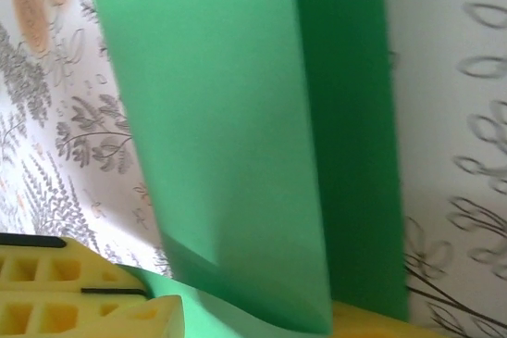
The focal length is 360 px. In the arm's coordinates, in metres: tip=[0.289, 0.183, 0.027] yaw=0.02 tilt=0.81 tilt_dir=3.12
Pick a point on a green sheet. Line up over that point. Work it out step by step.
Green sheet: pixel (265, 185)
Spot straight below the gripper: (255, 295)
Offset right in the image: about 0.002 m
Offset up in the image: about 0.034 m
Image right, in the arm's axes = (cos(yaw), sin(yaw)) = (cos(0.02), sin(0.02)) = (1.000, 0.020)
Image up, in the arm's axes = (-sin(yaw), cos(yaw)) = (-0.020, 1.000)
Move = offset right * image right + offset up * image up = 0.002 * (1.000, 0.020) + 0.034 * (-0.020, 1.000) = (0.001, 0.034) m
Goal = tip + move = (0.289, 0.183) + (0.001, 0.034) = (0.290, 0.217) m
Length of the move = sqrt(0.001^2 + 0.034^2) = 0.034 m
Lined up before moving (within 0.02 m)? 0.034 >= 0.02, so no
